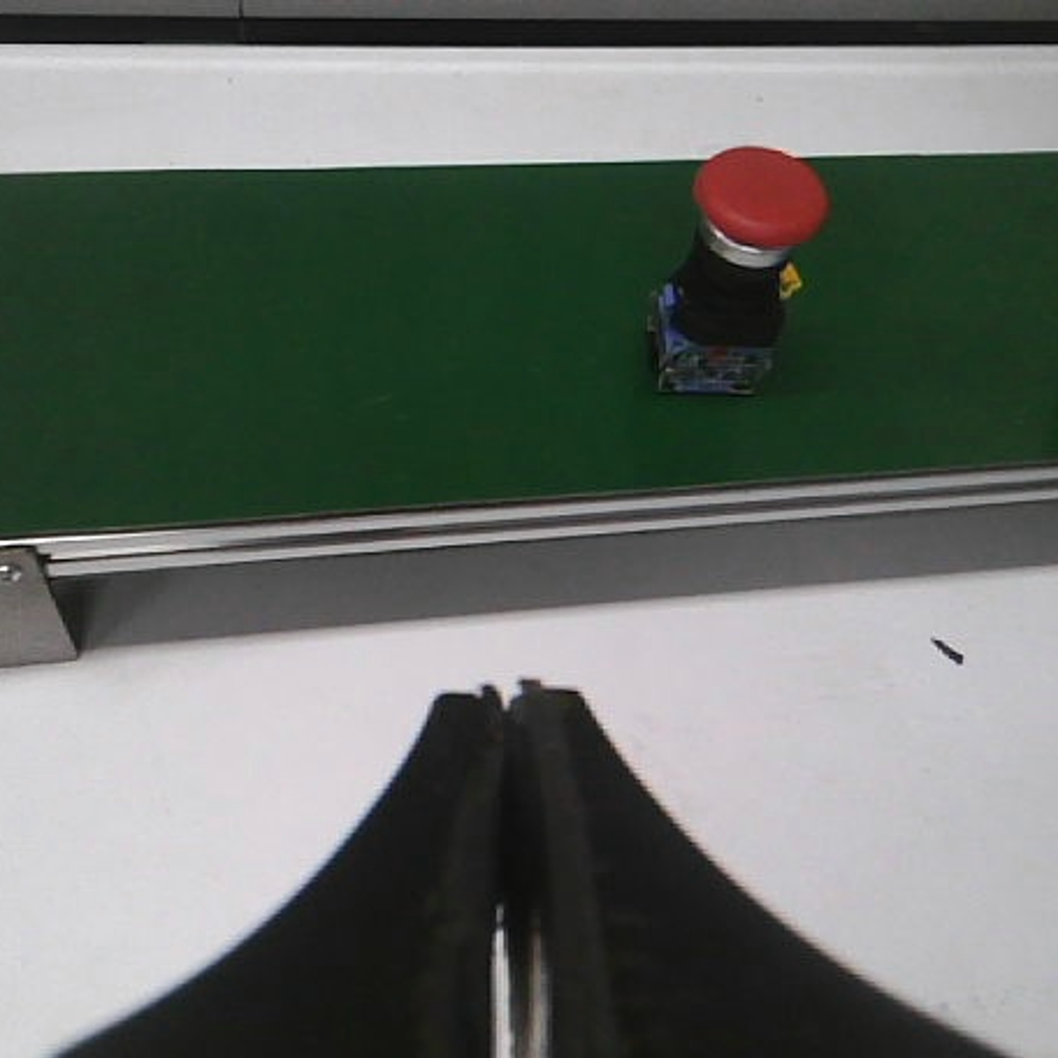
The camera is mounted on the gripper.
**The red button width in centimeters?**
3.7cm

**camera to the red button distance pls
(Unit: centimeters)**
32.1cm

